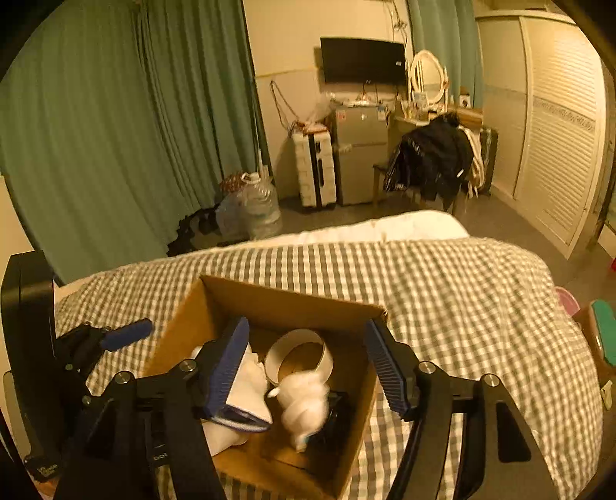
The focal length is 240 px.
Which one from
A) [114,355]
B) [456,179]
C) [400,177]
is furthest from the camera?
[400,177]

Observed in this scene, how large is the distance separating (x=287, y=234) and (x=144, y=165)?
1.221m

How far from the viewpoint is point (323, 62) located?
138.0 centimetres

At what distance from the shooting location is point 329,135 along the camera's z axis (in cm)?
145.8

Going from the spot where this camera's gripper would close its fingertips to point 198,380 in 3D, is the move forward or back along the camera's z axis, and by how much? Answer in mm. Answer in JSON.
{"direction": "back", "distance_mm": 60}

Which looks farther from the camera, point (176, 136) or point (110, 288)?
point (176, 136)

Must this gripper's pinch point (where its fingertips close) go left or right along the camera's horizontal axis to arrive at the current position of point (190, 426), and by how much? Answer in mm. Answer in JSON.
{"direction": "left", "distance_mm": 34}

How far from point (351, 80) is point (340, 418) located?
2.070 metres

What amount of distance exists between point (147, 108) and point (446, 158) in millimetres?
2157

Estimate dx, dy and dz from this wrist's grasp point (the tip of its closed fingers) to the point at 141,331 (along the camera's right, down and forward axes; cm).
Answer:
(-15.2, 3.0, 4.1)

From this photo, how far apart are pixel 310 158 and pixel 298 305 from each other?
4.900 feet

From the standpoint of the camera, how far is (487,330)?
9.90 inches

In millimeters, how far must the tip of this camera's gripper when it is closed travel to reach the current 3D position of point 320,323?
131

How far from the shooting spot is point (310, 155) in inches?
60.02

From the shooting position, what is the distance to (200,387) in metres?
0.066

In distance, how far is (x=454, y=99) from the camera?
4.992 feet

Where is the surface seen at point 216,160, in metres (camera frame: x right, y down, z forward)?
(-0.822, -0.889, 1.910)

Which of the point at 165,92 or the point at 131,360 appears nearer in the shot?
the point at 131,360

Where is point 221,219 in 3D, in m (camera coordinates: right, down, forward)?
(-0.653, -0.298, 1.704)

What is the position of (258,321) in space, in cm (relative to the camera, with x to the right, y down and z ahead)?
(-6.3, 8.1, 29.4)

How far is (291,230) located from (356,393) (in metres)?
1.506

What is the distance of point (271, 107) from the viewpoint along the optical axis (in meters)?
1.633

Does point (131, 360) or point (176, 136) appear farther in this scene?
point (176, 136)

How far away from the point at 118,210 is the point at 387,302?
1445 mm

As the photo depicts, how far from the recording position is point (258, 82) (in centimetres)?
149.4

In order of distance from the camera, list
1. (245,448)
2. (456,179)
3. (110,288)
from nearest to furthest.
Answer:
(245,448) → (110,288) → (456,179)

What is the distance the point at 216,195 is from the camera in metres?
2.106
